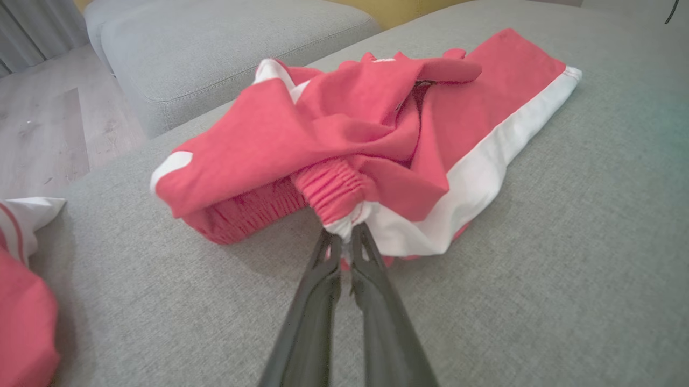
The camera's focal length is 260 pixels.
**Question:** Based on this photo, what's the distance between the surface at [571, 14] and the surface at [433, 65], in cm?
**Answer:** 42.1 cm

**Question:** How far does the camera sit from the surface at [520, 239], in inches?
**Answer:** 5.6 in

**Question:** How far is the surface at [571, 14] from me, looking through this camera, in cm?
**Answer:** 37.6 cm

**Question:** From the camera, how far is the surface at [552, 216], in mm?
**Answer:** 150 mm

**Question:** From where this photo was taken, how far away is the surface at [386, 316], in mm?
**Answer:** 65 mm

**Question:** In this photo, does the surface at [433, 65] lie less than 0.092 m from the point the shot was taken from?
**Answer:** no

